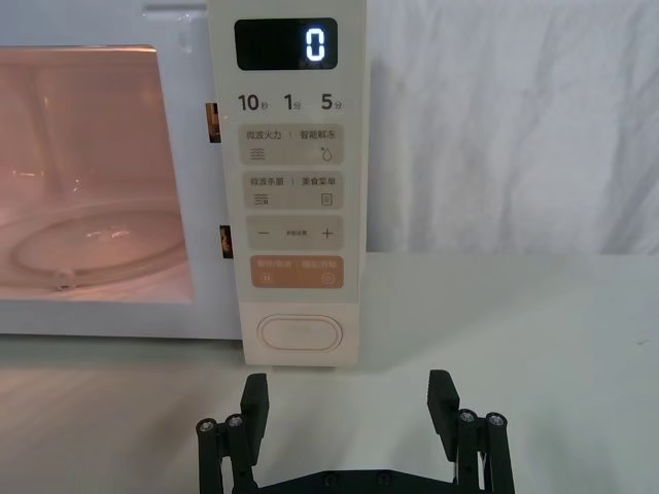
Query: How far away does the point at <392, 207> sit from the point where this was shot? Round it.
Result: 57 cm
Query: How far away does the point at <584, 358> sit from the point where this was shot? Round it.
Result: 32 cm
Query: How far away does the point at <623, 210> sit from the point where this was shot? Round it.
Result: 55 cm
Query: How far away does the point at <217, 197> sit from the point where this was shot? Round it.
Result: 24 cm
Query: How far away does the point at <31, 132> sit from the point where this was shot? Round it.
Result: 49 cm
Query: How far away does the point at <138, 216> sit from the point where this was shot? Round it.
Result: 47 cm
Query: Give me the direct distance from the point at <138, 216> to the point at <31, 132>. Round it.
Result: 17 cm
